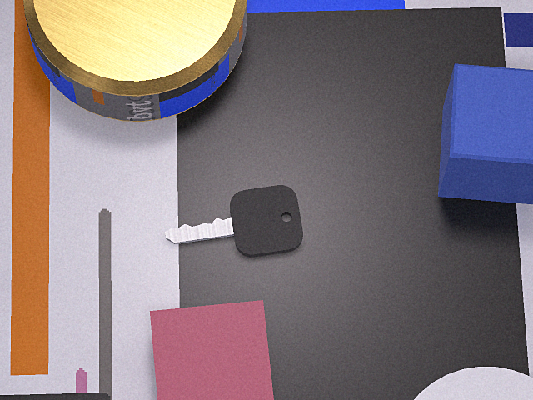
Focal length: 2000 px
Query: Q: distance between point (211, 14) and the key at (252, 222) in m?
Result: roughly 0.080 m
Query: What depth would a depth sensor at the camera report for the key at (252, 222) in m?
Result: roughly 0.758 m
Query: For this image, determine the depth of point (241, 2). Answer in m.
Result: roughly 0.756 m
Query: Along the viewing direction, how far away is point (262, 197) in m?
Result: roughly 0.762 m
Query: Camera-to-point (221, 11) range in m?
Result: roughly 0.752 m
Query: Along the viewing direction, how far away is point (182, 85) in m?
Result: roughly 0.747 m
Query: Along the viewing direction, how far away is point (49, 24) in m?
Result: roughly 0.749 m
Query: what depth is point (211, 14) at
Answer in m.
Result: roughly 0.752 m
